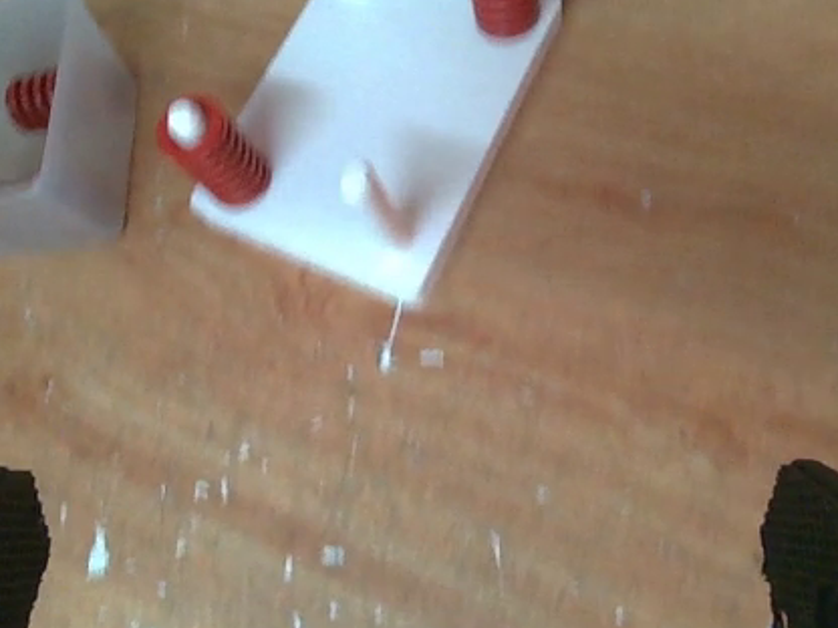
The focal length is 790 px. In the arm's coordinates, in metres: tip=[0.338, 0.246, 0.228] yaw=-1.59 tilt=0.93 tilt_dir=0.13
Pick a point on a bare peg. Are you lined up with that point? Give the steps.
Bare peg: at (383, 200)
Where the gripper would land if lowered straight down: (529, 570)
Gap right in the picture ≈ -0.041 m
Gap up in the picture ≈ 0.127 m
Picture right, in the arm's axes = (cos(yaw), sin(yaw)) = (cos(-1.59), sin(-1.59)) = (-0.019, -1.000)
Picture up, in the arm's axes = (-sin(yaw), cos(yaw)) = (1.000, -0.019)
Move = gap right × picture right + gap up × picture up = -0.041 × (-0.019, -1.000) + 0.127 × (1.000, -0.019) = (0.128, 0.039) m
New position = tip + move = (0.338, 0.246) + (0.128, 0.039) = (0.466, 0.285) m
Distance to move = √(0.128² + 0.039²) = 0.134 m
Lined up (within 0.02 m)? 0.134 ≥ 0.02, so no
